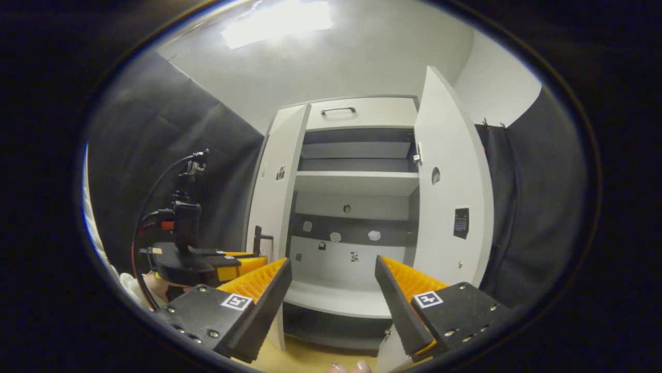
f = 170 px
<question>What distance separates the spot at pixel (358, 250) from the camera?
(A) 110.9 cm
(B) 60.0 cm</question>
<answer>B</answer>
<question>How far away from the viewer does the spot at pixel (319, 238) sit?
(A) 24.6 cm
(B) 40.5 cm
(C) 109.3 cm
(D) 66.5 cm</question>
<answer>D</answer>
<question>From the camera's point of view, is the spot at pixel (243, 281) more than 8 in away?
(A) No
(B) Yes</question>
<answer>A</answer>
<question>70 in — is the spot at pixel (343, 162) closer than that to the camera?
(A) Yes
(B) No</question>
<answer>A</answer>
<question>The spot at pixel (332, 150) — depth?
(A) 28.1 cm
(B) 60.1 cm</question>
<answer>B</answer>
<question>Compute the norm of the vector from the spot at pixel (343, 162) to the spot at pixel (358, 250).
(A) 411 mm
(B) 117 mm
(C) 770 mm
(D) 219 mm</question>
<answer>A</answer>
